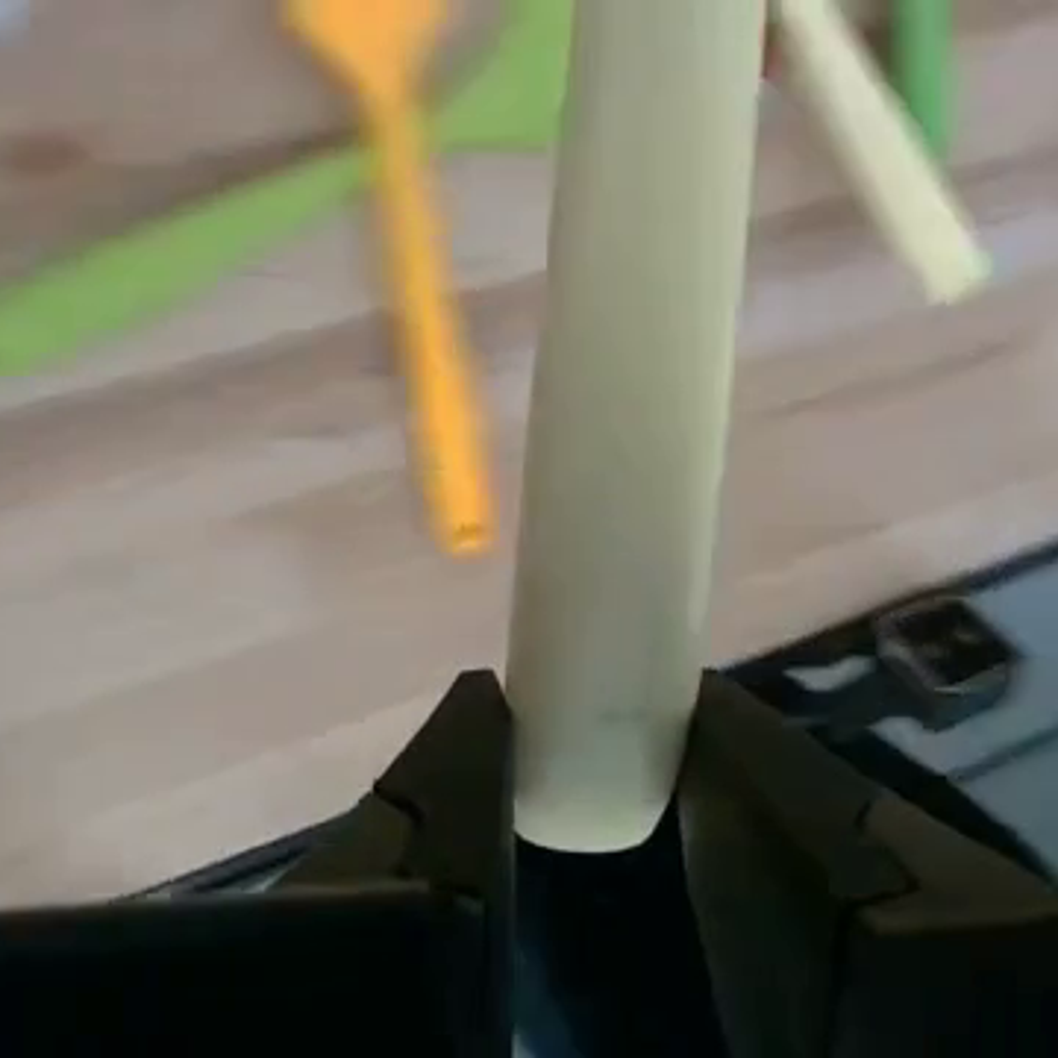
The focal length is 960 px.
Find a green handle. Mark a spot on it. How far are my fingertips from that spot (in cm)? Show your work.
Where the fingertips would meet: at (595, 706), depth: about 11.0 cm
Green handle: at (136, 274), depth: about 21.2 cm
Ahead = object depth - fingertip depth = 21.2 - 11.0 = 10.2 cm
Right of the fingertips: about -9.3 cm
Down from the fingertips: about -7.8 cm
Straight-line distance = sqrt(ahead^2 + right^2 + down^2) = sqrt(10.2^2 + (-9.3)^2 + (-7.8)^2) = 15.9 cm
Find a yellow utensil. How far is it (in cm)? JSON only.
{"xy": [386, 45], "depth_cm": 20.5}
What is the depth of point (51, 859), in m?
0.294
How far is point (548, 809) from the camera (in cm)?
9.4
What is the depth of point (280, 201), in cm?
21.6
